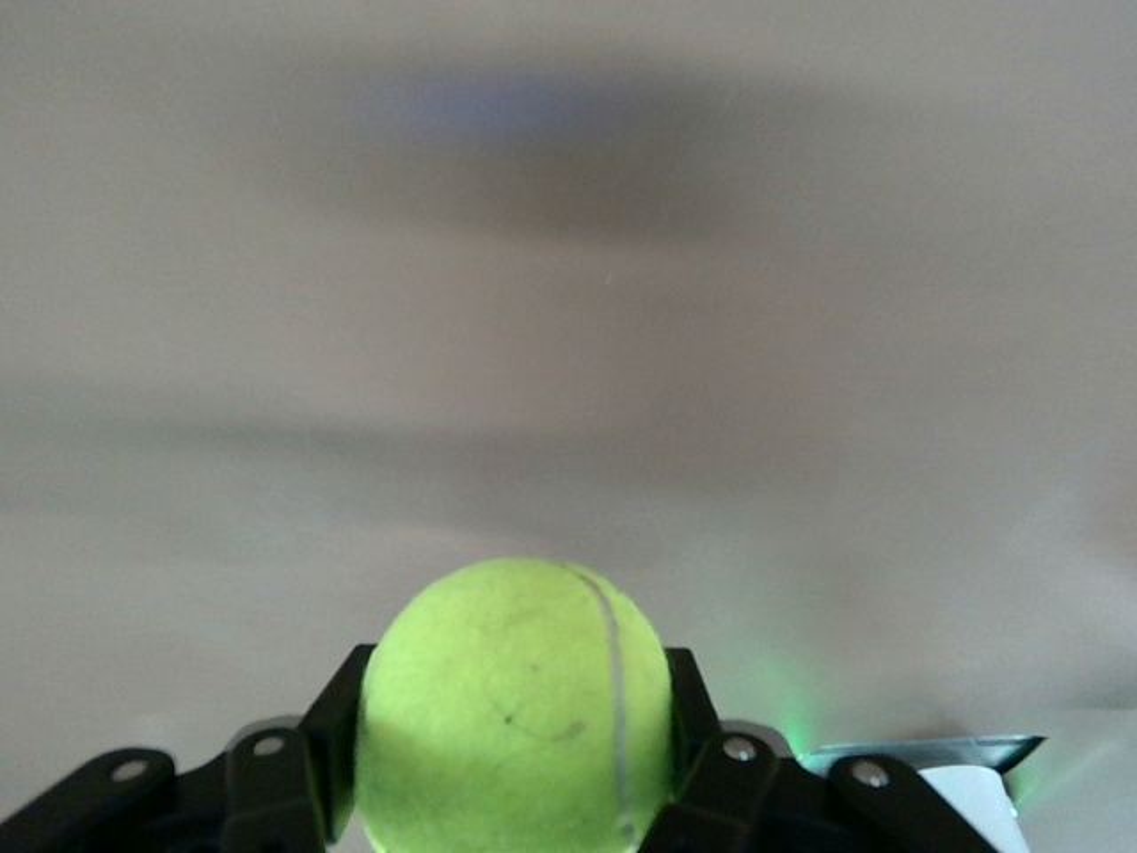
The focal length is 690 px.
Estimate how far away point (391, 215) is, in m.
0.154
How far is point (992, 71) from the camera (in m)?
0.156
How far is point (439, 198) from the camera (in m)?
0.153
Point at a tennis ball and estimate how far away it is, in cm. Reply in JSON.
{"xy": [516, 736], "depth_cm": 11.4}
